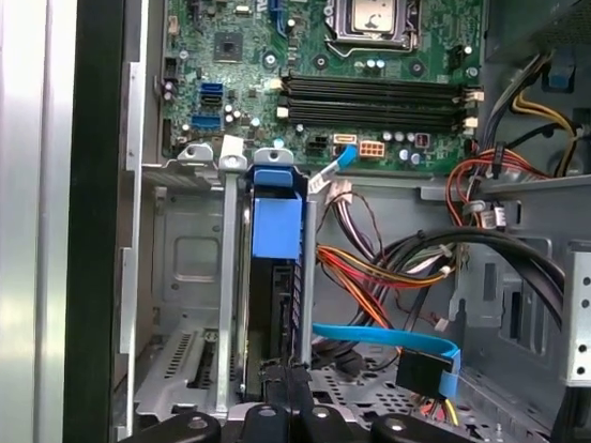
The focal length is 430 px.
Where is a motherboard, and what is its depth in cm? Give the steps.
Position in the image: (313, 59)
Edge pixels: (164, 65), (479, 68)
Apparent size = sqrt((479 - 164)**2 + (68 - 65)**2) = 315 px
Physical size ~ 24.3 cm
Depth = focal length * physical size / apparent size = 430 * 24.3 / 315 = 33.2 cm
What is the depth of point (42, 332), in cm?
34.4
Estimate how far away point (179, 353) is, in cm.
27.7
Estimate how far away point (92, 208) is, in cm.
17.0
